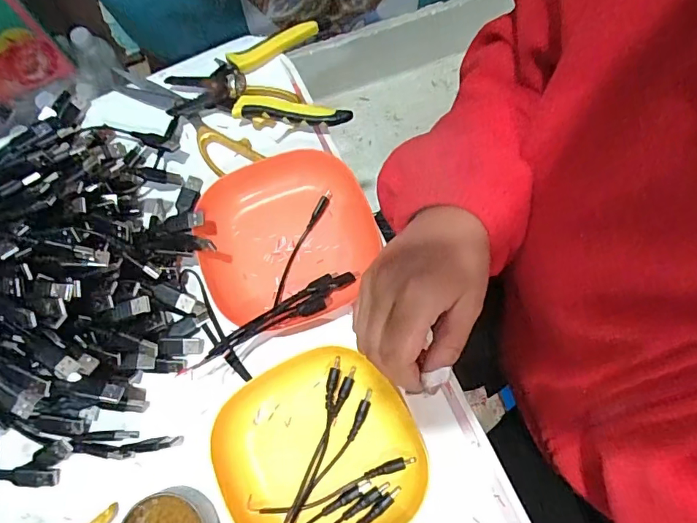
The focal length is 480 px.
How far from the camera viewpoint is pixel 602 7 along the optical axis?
0.252 meters

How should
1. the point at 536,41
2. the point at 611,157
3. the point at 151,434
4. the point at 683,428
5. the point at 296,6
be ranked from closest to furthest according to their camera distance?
the point at 683,428 → the point at 611,157 → the point at 536,41 → the point at 151,434 → the point at 296,6

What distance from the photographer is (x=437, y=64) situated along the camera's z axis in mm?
992

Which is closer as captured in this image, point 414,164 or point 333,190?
point 414,164

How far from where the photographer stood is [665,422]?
9.28 inches

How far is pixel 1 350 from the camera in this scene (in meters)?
0.335

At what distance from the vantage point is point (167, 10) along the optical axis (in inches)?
25.75

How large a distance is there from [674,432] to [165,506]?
330 millimetres

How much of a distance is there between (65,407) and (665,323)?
15.72 inches

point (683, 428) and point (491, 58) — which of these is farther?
point (491, 58)

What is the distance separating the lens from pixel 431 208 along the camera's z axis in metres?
0.330

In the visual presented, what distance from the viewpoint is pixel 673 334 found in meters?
0.233

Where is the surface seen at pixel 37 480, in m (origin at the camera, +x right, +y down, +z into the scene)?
(-0.235, 0.166, 0.365)

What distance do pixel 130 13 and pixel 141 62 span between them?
329 mm

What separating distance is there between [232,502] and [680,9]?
38.8cm

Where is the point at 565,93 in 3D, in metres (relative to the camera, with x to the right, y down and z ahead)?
(0.129, -0.100, 0.287)

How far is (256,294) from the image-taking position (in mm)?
399

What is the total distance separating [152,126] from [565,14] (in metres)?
0.341

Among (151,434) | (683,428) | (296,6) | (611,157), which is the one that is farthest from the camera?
(296,6)

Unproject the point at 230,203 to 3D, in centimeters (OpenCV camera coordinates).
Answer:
(-9.8, -4.8, 40.4)

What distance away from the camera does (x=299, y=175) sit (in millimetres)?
403

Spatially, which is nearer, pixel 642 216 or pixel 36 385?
pixel 642 216

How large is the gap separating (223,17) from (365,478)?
0.656 metres
